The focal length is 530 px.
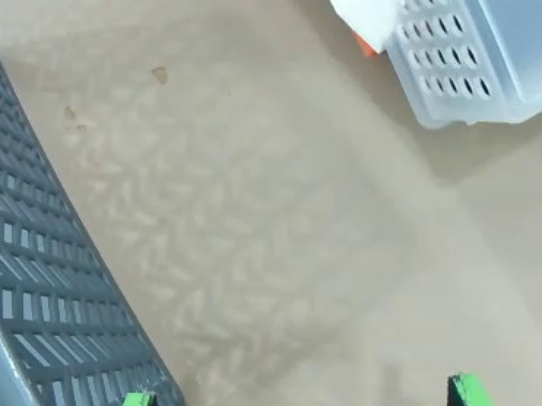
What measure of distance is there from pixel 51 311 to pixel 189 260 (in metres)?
0.089

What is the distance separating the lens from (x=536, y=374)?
22.1 cm

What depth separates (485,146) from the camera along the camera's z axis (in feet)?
0.813

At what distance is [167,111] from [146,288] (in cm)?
9.5

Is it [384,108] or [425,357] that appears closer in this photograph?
[425,357]

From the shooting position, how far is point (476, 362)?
8.96 inches

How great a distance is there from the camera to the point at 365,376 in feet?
0.775

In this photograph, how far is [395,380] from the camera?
233 mm

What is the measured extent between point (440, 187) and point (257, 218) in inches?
3.58

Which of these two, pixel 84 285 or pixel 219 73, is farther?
pixel 219 73

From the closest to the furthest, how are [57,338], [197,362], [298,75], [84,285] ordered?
[57,338], [84,285], [197,362], [298,75]

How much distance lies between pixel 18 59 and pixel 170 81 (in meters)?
0.117

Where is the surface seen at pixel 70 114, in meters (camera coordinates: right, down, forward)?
(-0.118, -0.053, 0.294)

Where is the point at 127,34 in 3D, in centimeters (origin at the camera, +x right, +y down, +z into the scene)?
(-8.6, -10.1, 29.9)

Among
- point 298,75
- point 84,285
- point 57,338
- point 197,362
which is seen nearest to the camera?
point 57,338

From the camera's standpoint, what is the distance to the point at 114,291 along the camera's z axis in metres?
0.260

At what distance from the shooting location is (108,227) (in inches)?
10.84

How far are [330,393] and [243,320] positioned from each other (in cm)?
5.5

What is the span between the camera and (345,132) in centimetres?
26.2

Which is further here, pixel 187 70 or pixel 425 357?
pixel 187 70

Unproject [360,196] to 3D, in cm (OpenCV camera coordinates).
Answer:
(4.3, -0.3, 25.4)

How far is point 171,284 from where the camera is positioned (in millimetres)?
262

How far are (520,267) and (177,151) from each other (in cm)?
18.4
